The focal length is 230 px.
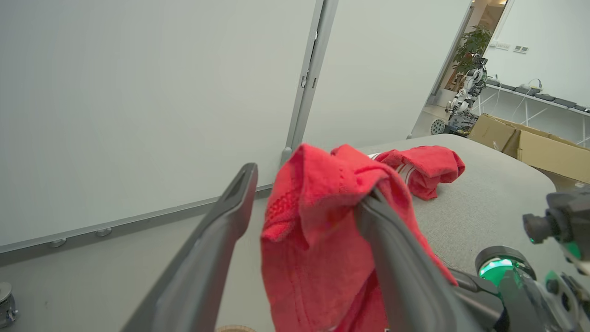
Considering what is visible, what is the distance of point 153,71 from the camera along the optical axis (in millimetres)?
482

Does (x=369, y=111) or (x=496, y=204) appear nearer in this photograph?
(x=496, y=204)

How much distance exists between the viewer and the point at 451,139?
3.348 feet

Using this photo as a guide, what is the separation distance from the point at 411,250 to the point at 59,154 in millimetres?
650

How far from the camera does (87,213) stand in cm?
53.1

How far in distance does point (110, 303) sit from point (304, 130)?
0.736 m

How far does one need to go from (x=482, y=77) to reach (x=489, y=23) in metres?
1.847

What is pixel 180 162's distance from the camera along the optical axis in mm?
623

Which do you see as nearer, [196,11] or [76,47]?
[76,47]

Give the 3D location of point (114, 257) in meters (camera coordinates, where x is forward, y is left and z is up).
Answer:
(0.572, 0.480, -0.261)

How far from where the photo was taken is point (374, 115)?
3.645 feet

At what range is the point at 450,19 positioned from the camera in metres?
1.099

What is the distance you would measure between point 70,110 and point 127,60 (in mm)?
150

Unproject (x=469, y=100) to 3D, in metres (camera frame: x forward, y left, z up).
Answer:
(2.379, -1.864, 0.618)

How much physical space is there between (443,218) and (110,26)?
0.734 metres

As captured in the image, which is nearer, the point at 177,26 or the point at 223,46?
the point at 177,26

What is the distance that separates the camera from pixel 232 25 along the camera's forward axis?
1.757ft

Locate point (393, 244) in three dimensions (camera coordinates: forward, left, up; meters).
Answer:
(0.070, -0.030, -0.027)

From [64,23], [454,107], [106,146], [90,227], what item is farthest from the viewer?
[454,107]

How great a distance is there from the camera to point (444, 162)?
43.7 centimetres

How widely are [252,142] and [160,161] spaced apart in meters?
0.275

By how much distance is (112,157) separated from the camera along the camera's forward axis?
510 mm

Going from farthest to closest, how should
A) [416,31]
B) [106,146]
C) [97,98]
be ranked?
1. [416,31]
2. [106,146]
3. [97,98]
